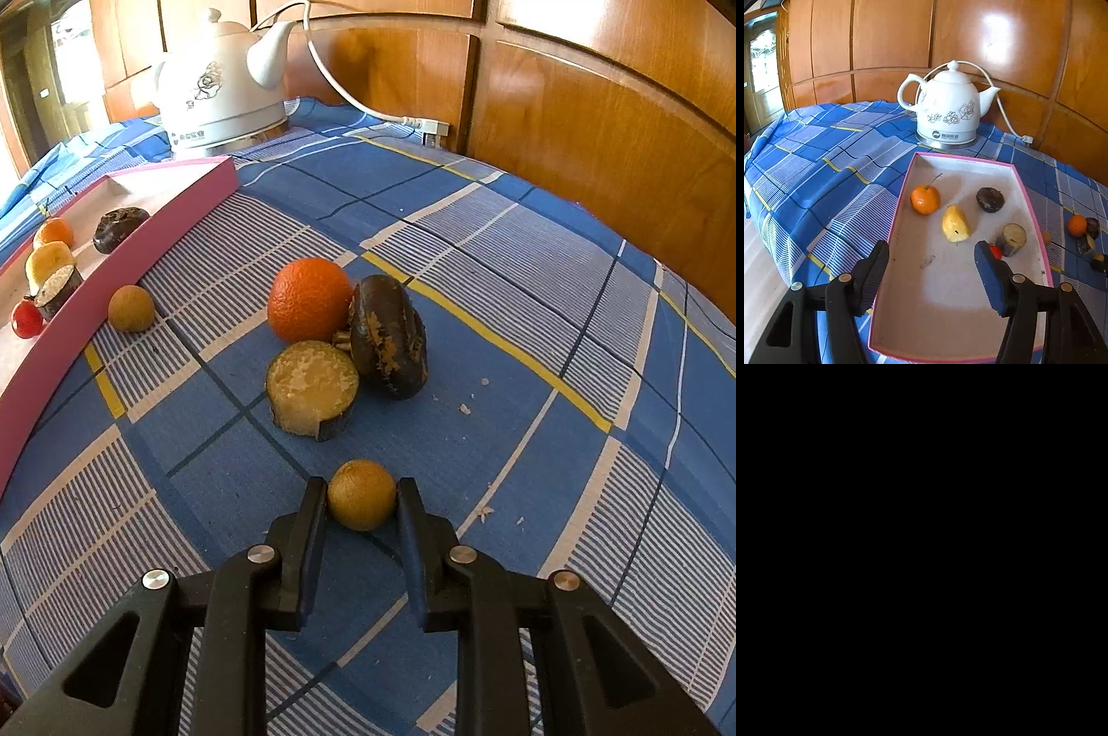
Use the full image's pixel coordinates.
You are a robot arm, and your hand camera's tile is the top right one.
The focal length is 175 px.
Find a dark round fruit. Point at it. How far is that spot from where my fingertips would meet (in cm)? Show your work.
Where the fingertips would meet: pixel (930, 243), depth: about 13.1 cm
Dark round fruit: pixel (989, 199), depth: about 24.0 cm
Forward = object depth - fingertip depth = 24.0 - 13.1 = 10.9 cm
Right of the fingertips: about 8.5 cm
Down from the fingertips: about -3.1 cm
Straight-line distance = sqrt(forward^2 + right^2 + down^2) = sqrt(10.9^2 + 8.5^2 + (-3.1)^2) = 14.2 cm
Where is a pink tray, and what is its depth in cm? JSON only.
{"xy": [998, 219], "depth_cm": 24.3}
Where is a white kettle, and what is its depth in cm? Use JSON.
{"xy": [949, 110], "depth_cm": 31.9}
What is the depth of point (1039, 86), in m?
0.339
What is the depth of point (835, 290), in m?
0.062
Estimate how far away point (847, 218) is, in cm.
21.6
